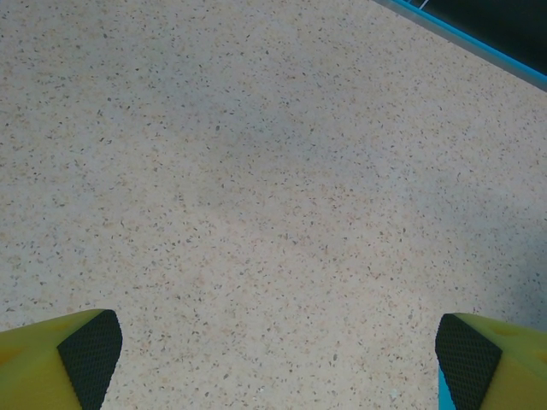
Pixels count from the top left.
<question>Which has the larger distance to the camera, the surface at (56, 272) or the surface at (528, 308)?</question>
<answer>I'd go with the surface at (528, 308).</answer>
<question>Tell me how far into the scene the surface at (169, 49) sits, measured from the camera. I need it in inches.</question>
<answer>The depth is 12.7 inches.</answer>
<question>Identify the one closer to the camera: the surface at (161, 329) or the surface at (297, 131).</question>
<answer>The surface at (161, 329).</answer>
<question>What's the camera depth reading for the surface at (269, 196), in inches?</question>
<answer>I'd estimate 12.2 inches.</answer>
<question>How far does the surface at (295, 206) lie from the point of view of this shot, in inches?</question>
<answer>Roughly 12.4 inches from the viewpoint.</answer>
